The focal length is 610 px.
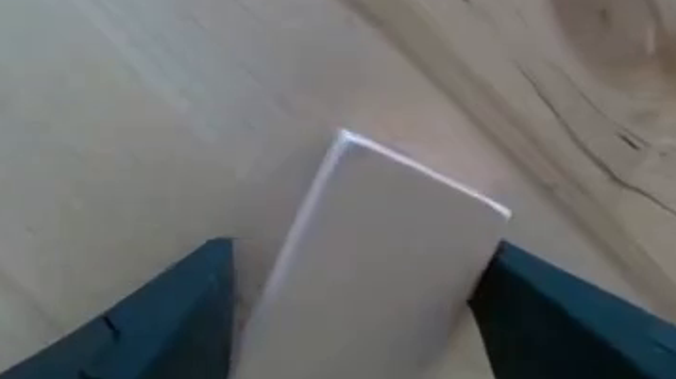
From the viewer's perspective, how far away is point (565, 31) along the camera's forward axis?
98 millimetres

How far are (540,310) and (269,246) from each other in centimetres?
4.2

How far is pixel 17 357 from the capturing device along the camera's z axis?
100 mm

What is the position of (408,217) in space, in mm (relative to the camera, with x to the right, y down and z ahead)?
(11, 4, 94)

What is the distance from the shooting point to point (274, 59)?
95 millimetres

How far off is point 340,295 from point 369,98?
0.031 metres

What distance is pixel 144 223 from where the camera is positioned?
0.322 feet

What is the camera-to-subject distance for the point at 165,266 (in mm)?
99

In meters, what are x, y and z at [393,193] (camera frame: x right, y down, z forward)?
(0.008, 0.000, 0.093)

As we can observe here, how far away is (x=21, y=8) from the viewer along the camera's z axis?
91 millimetres

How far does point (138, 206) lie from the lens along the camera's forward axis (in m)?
0.097

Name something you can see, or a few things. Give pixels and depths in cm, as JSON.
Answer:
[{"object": "plain tan bar", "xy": [357, 312], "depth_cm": 9.2}]

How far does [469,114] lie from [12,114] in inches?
2.86

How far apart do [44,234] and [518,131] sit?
0.257 feet

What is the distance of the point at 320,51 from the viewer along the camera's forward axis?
3.77 inches
